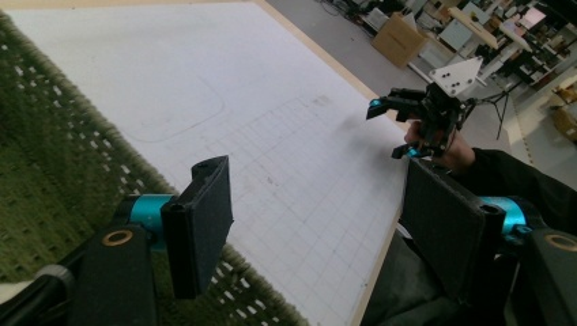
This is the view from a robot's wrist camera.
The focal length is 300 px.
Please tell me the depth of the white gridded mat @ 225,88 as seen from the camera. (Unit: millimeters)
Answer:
Approximately 429 millimeters
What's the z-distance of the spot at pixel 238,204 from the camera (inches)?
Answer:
Approximately 12.5 inches
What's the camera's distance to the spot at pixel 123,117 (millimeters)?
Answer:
Approximately 315 millimeters
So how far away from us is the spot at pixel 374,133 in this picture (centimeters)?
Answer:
Approximately 57.2 centimeters
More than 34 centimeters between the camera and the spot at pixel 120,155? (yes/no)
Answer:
No
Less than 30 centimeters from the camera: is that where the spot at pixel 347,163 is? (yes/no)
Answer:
No
